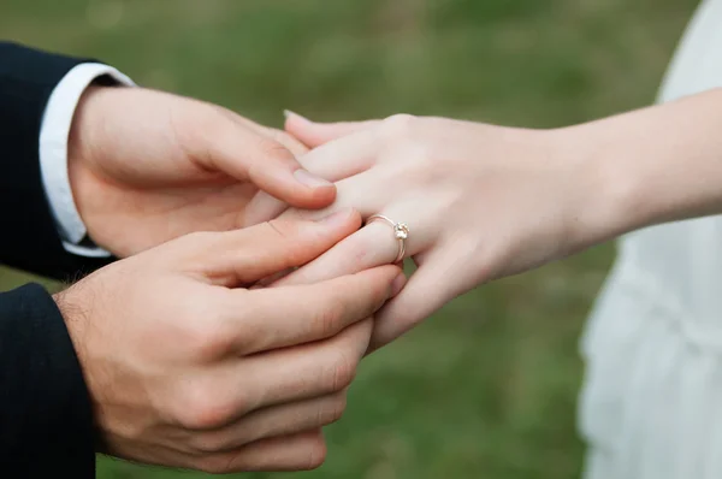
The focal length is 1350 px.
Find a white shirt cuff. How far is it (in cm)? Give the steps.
Location: (59, 153)
Edges: (64, 247), (76, 66)
Apparent size = √((76 - 64)² + (247 - 66)²) = 181 px
Real size ≈ 7.8 cm
Distance from the camera = focal length × real size / apparent size = 1350 × 7.8 / 181 = 58.2 cm
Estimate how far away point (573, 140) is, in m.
0.538
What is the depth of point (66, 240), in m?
0.606
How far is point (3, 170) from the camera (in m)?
0.584
